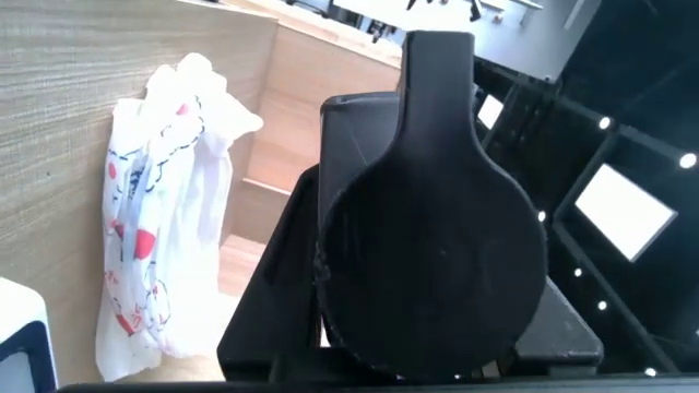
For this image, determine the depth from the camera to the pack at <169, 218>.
Approx. 30.9 cm.
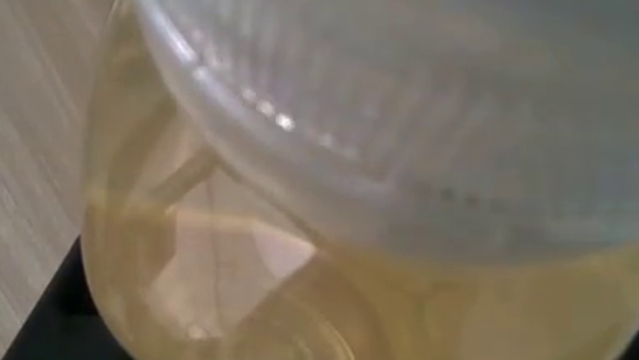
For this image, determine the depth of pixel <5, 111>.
Approx. 33.5 cm.
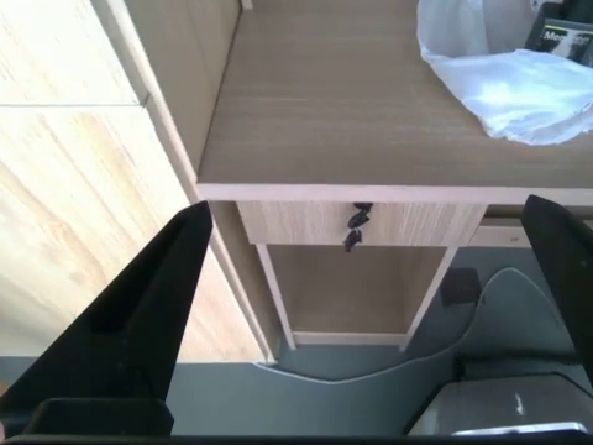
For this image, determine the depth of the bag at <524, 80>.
Approx. 38.6 cm.
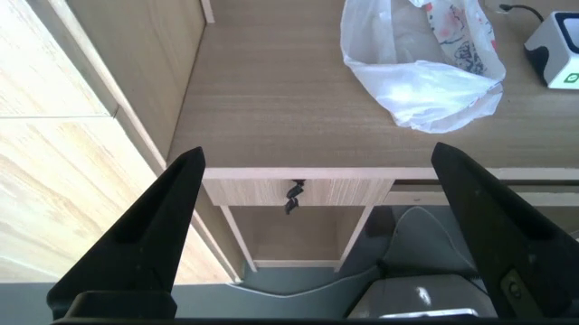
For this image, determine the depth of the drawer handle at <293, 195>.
Approx. 41.5 cm.
